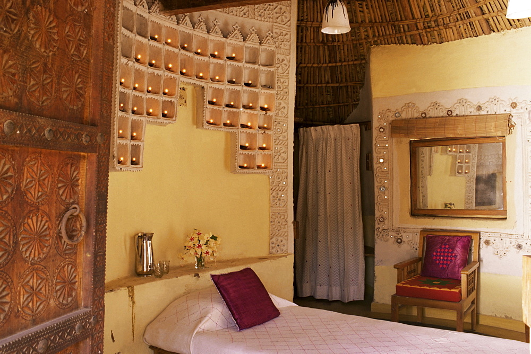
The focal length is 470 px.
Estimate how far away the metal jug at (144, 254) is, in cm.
336.3
